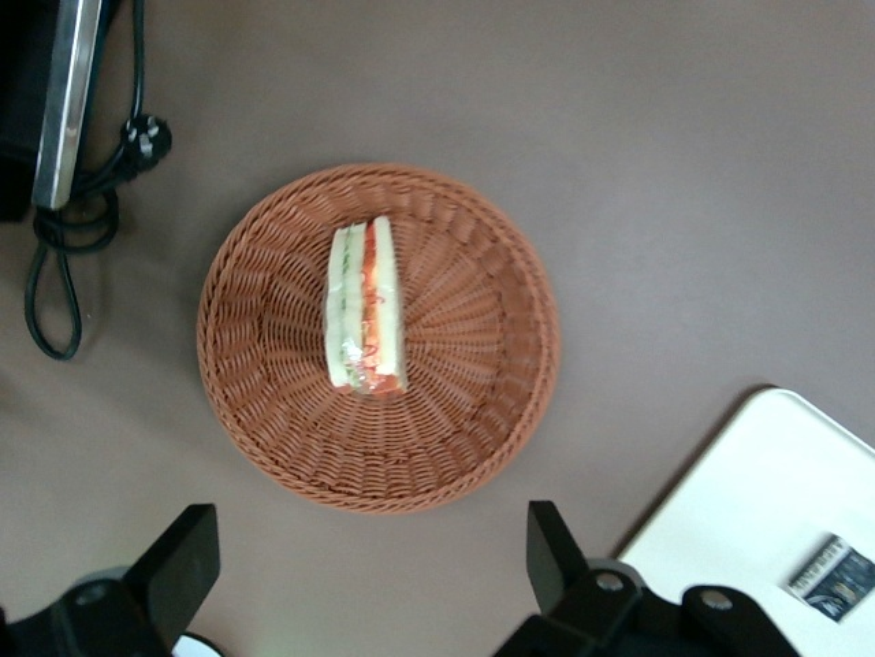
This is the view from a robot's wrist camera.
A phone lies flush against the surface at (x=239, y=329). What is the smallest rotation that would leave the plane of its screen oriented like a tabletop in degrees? 60
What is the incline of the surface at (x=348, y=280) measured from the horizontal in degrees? 52
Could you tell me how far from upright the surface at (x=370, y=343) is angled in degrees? 52
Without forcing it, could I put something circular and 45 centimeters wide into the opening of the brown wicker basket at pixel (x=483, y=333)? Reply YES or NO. NO
